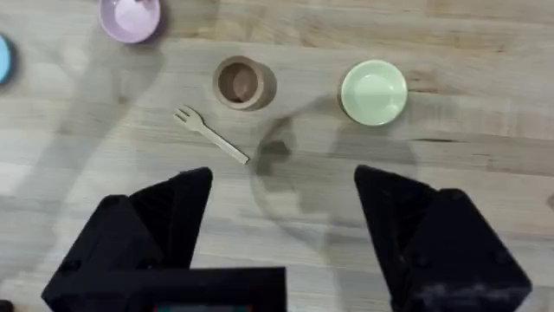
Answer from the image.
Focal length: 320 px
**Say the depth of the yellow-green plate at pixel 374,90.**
about 39.3cm

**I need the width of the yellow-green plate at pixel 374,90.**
about 8.1cm

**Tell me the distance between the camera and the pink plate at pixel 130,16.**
about 40.0cm

